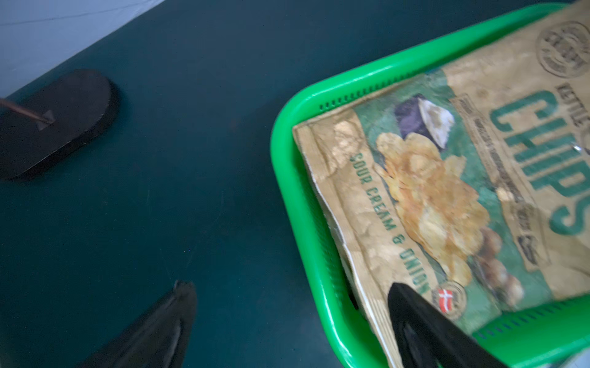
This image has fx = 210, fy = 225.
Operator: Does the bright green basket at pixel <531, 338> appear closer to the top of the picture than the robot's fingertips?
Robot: no
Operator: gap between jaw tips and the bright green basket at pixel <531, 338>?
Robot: 203 millimeters
